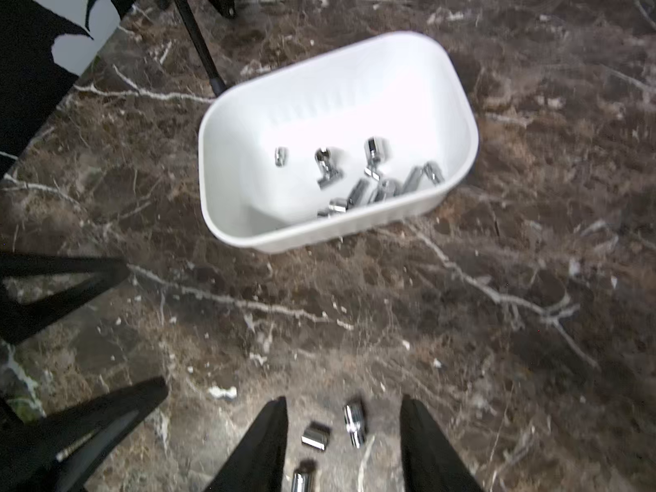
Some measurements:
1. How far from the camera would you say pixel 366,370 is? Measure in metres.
0.247 meters
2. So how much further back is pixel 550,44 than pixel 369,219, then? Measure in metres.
0.062 meters
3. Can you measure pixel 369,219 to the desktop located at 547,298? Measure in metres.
0.168 meters
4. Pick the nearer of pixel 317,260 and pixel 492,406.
pixel 492,406
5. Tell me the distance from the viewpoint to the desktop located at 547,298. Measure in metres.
0.232 meters
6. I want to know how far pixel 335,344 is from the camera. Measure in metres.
0.259 meters
